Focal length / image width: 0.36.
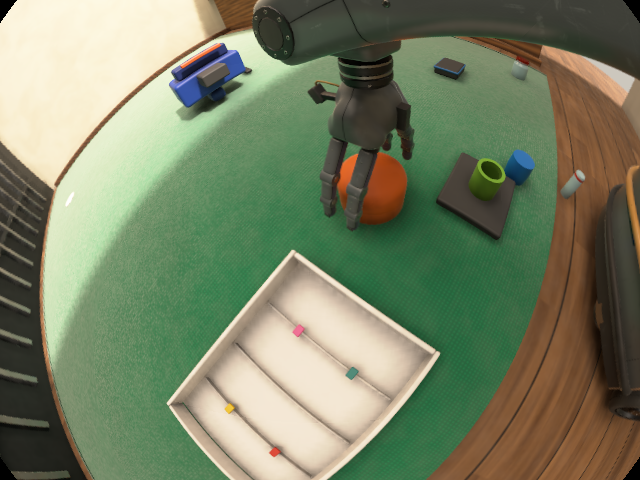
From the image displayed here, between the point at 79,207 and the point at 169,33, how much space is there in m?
2.29

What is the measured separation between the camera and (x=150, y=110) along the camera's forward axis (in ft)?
3.38

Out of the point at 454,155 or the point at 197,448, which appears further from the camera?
the point at 454,155

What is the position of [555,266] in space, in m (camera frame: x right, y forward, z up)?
(0.460, 0.286, -0.052)

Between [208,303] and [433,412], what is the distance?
0.42 metres

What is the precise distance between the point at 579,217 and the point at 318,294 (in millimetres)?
640

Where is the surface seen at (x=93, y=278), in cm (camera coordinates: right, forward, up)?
(-75.1, 50.5, -12.8)

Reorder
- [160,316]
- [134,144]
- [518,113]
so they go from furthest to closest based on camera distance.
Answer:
[134,144] > [518,113] > [160,316]

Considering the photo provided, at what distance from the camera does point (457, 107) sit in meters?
0.51

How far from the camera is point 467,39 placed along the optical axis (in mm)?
793

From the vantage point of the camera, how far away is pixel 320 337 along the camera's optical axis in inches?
12.90

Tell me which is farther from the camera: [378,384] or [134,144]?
[134,144]

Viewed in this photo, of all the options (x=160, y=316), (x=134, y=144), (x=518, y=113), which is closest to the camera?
(x=160, y=316)

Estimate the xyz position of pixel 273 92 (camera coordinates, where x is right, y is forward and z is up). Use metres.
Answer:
(-0.163, 0.692, 0.516)

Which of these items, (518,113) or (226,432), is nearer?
(226,432)

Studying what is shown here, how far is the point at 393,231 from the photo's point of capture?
386mm

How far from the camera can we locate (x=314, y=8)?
8.3 centimetres

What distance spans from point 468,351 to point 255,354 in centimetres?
33.3

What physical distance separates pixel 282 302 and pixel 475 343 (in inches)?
12.44

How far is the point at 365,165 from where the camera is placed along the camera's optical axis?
0.26m

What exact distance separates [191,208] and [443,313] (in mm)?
577

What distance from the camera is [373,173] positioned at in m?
0.34

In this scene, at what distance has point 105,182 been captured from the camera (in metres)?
0.76
